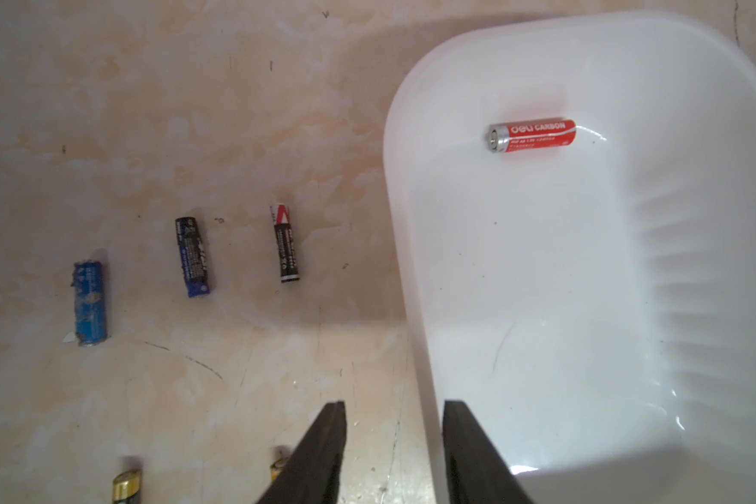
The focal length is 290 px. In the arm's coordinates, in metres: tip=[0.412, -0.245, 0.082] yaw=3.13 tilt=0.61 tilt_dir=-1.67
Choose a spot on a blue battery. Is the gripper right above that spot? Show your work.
Blue battery: at (90, 305)
Where the gripper would land: (385, 366)
Gap right in the picture ≈ -0.159 m
Gap up in the picture ≈ 0.033 m
Picture right, in the arm's axes = (cos(yaw), sin(yaw)) = (cos(3.13), sin(3.13)) = (-1.000, 0.012)
Picture up, in the arm's axes = (-sin(yaw), cos(yaw)) = (-0.012, -1.000)
Move = gap right × picture right + gap up × picture up = -0.159 × (-1.000, 0.012) + 0.033 × (-0.012, -1.000) = (0.159, -0.035) m
Goal = tip + move = (0.412, -0.245) + (0.159, -0.035) = (0.571, -0.280) m
Distance to move = √(0.159² + (-0.035)²) = 0.163 m
Lined up (within 0.02 m)? 0.163 ≥ 0.02, so no
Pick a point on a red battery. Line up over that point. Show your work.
Red battery: at (531, 135)
Where the gripper would land: (385, 366)
Gap right in the picture ≈ 0.085 m
Gap up in the picture ≈ 0.122 m
Picture right, in the arm's axes = (cos(yaw), sin(yaw)) = (cos(3.13), sin(3.13)) = (-1.000, 0.012)
Picture up, in the arm's axes = (-sin(yaw), cos(yaw)) = (-0.012, -1.000)
Move = gap right × picture right + gap up × picture up = 0.085 × (-1.000, 0.012) + 0.122 × (-0.012, -1.000) = (-0.086, -0.121) m
Goal = tip + move = (0.412, -0.245) + (-0.086, -0.121) = (0.326, -0.366) m
Distance to move = √((-0.086)² + (-0.121)²) = 0.148 m
Lined up already (within 0.02 m)? 0.148 ≥ 0.02, so no
